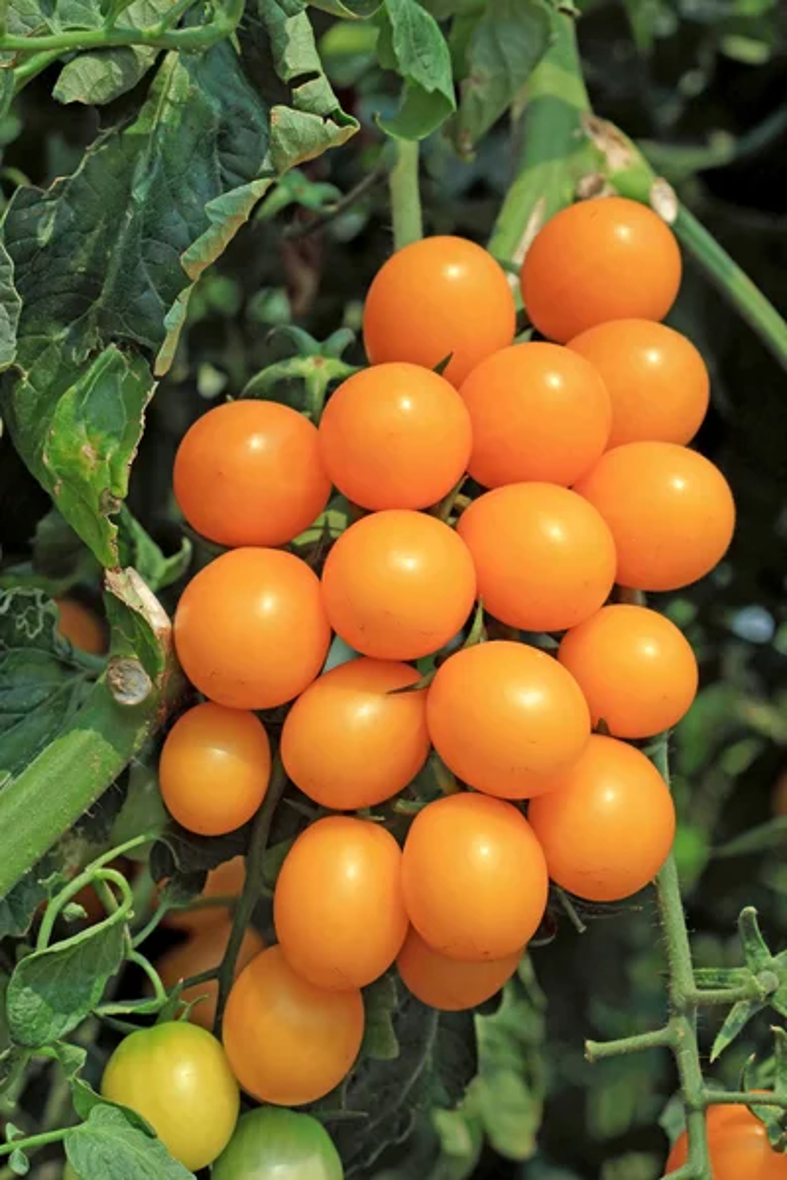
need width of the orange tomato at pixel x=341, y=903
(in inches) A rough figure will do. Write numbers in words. One inch.
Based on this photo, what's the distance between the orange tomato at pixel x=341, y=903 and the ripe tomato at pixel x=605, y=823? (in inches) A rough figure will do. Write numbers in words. Two inches.
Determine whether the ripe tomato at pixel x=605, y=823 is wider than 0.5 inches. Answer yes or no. Yes.
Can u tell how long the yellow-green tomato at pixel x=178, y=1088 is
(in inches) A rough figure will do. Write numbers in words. One inch.
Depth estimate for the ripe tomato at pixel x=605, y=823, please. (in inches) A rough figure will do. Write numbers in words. Seventeen inches.
